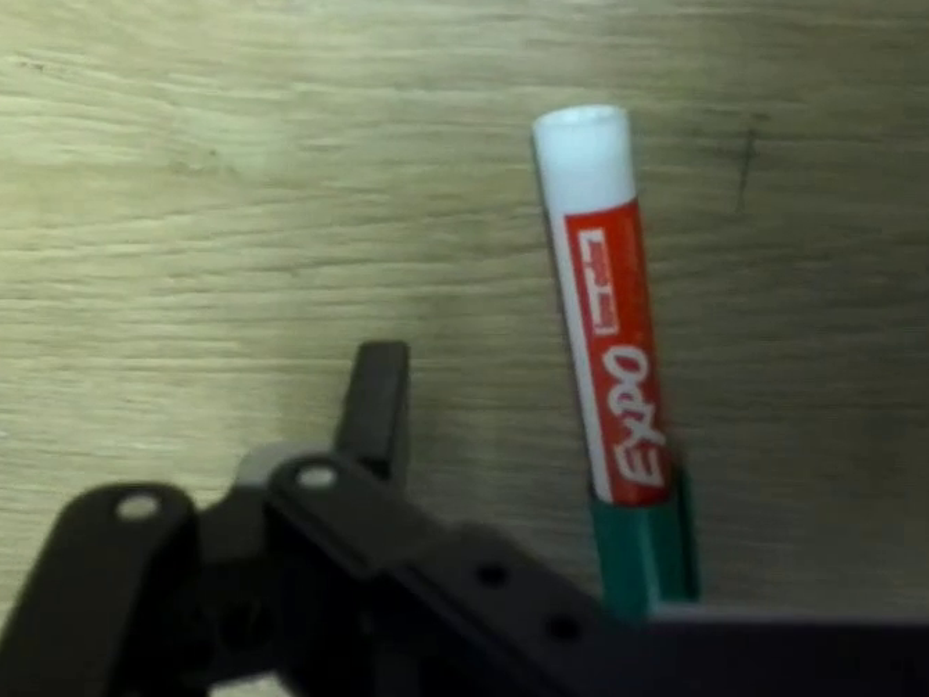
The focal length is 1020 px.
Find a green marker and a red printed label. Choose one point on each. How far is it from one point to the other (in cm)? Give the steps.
Green marker: pixel (643, 521), depth ≈ 22.3 cm
Red printed label: pixel (605, 240), depth ≈ 20.3 cm
Difference across the image ≈ 6.2 cm
Depth difference = 22.3 - 20.3 = 2.0 cm
Straight-line distance = √(difference across the image² + depth difference²) = √(6.2² + 2.0²) = 6.5 cm
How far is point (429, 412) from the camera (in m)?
0.229
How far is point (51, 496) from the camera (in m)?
0.247
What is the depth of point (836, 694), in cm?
8.7
